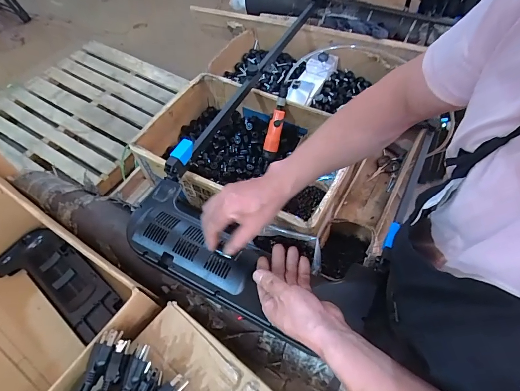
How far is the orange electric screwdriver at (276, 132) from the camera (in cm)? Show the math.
Opposite edges: (286, 83), (265, 170)
Real size parallel to the image plane ≈ 24.6 cm
Size in pixels = √((286 − 265)² + (170 − 83)²) = 89 px
Focal length ≈ 320 px
Depth = focal length × real size ÷ size in pixels = 320 × 24.6 ÷ 89 = 88.4 cm
